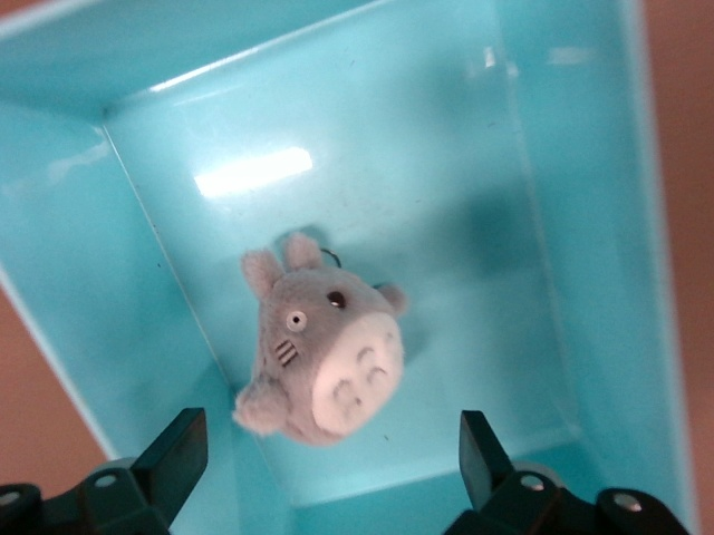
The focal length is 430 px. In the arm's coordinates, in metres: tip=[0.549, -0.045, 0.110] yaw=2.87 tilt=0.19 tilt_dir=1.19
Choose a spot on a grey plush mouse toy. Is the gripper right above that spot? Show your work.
Grey plush mouse toy: pixel (328, 367)
Going straight down, the gripper lands at: (340, 379)
Gap right in the picture ≈ -0.006 m
Gap up in the picture ≈ 0.007 m
Picture right, in the arm's axes = (cos(yaw), sin(yaw)) = (cos(2.87), sin(2.87)) = (-0.963, 0.268)
Picture up, in the arm's axes = (-sin(yaw), cos(yaw)) = (-0.268, -0.963)
Move = gap right × picture right + gap up × picture up = -0.006 × (-0.963, 0.268) + 0.007 × (-0.268, -0.963) = (0.004, -0.008) m
Goal = tip + move = (0.549, -0.045) + (0.004, -0.008) = (0.553, -0.053) m
Distance to move = √(0.004² + (-0.008)²) = 0.009 m
Lined up (within 0.02 m)? 0.009 < 0.02, so yes
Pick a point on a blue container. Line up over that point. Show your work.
Blue container: pixel (460, 144)
Going straight down, the gripper lands at: (340, 379)
Gap right in the picture ≈ 0.065 m
Gap up in the picture ≈ 0.106 m
Picture right, in the arm's axes = (cos(yaw), sin(yaw)) = (cos(2.87), sin(2.87)) = (-0.963, 0.268)
Picture up, in the arm's axes = (-sin(yaw), cos(yaw)) = (-0.268, -0.963)
Move = gap right × picture right + gap up × picture up = 0.065 × (-0.963, 0.268) + 0.106 × (-0.268, -0.963) = (-0.091, -0.085) m
Goal = tip + move = (0.549, -0.045) + (-0.091, -0.085) = (0.458, -0.130) m
Distance to move = √((-0.091)² + (-0.085)²) = 0.125 m
Lined up already (within 0.02 m)? 0.125 ≥ 0.02, so no
